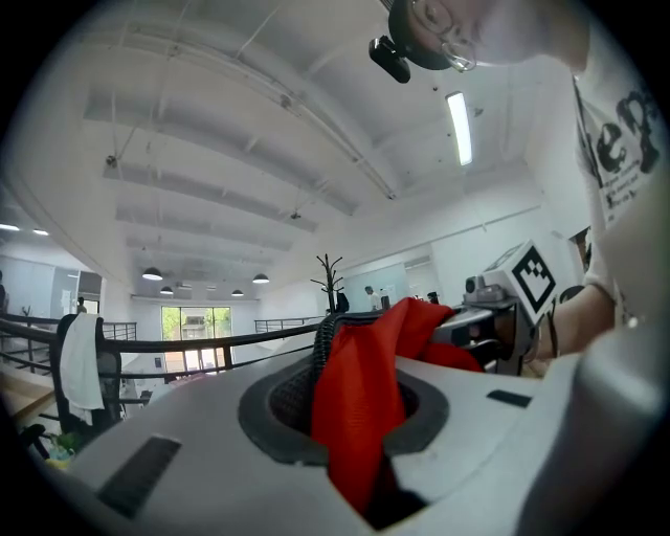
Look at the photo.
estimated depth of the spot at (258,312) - 23.2 ft
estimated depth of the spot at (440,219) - 9.3 ft
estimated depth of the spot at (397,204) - 11.3 ft
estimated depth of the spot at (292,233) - 17.0 ft
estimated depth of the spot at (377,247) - 12.2 ft
